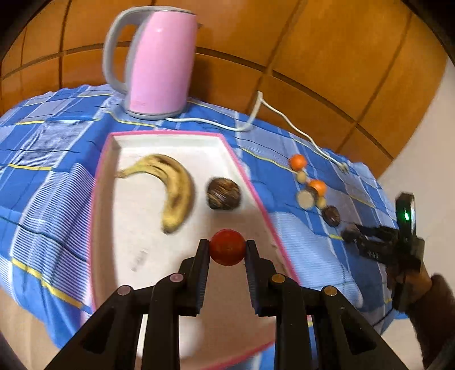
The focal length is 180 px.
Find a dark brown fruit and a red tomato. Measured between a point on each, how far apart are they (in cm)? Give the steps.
Dark brown fruit: at (223, 191), depth ≈ 20.8 cm
Red tomato: at (226, 247), depth ≈ 11.0 cm
Gap across the image ≈ 3.9 cm
Depth gap = 20.8 - 11.0 = 9.8 cm
Straight-line distance = √(gap across the image² + depth gap²) = √(3.9² + 9.8²) = 10.5 cm
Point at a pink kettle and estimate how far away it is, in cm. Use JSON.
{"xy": [160, 59], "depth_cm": 22.2}
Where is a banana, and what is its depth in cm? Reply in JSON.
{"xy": [161, 166], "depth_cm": 20.6}
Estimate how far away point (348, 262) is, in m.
0.242
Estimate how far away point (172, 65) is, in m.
0.242
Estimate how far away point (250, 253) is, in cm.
10.0
